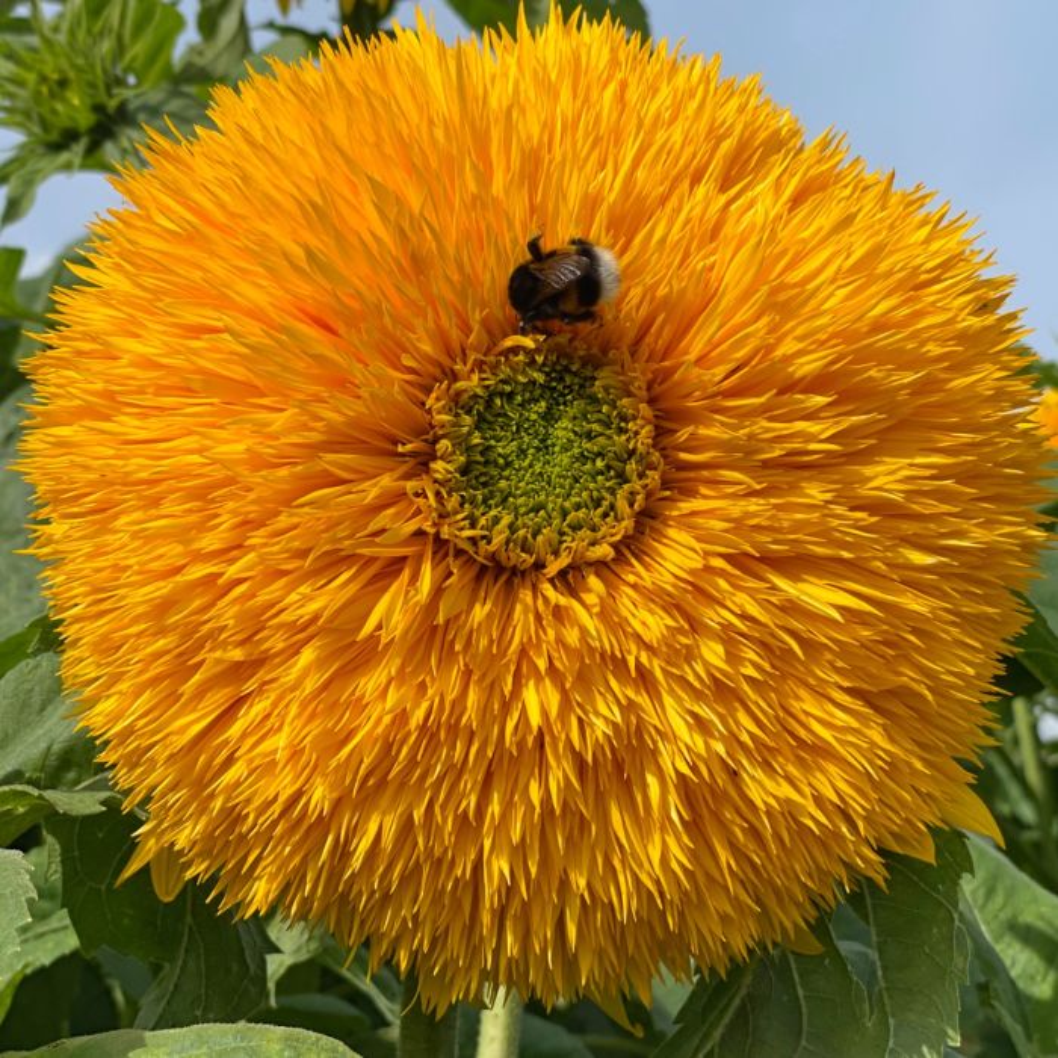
the flower disc florets seen at (532, 510) physical width:
15.7 cm
the green flower center seen at (541, 457) width across:
3.9 cm
measured depth of the green flower center seen at (541, 457):
34.1 cm
